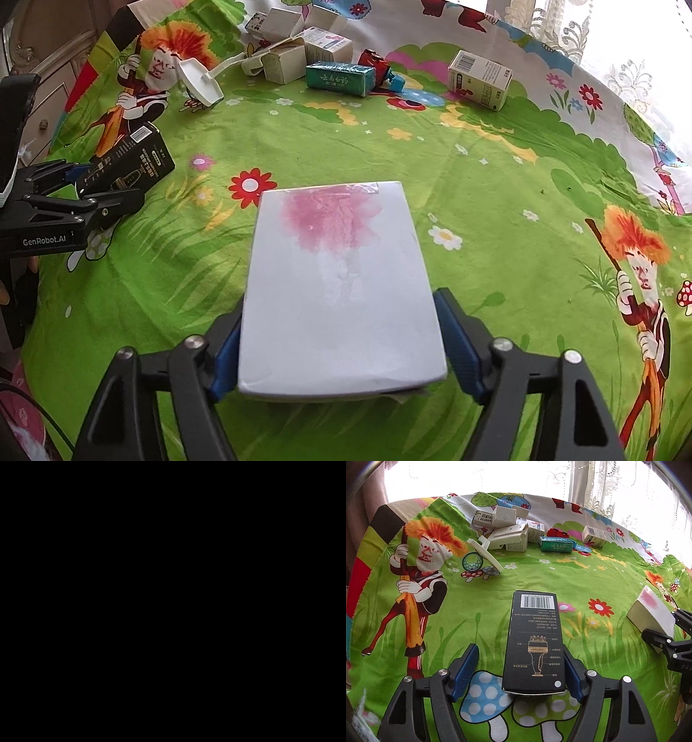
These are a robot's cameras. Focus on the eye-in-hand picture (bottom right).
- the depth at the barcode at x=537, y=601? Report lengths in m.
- It's about 0.115 m away.
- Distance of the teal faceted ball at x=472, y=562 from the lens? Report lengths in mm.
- Its depth is about 215 mm.
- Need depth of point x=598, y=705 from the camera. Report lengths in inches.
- About 1.8 in from the camera.
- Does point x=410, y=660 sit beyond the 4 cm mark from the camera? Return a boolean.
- True
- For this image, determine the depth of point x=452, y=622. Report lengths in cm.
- The depth is 14.3 cm.
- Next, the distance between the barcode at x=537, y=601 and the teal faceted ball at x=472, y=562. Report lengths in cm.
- roughly 15.7 cm
